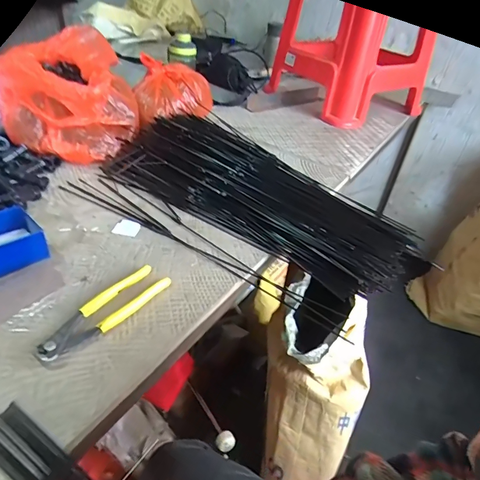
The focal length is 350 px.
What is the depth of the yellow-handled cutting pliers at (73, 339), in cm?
41.3
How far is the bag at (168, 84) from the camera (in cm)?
81.0
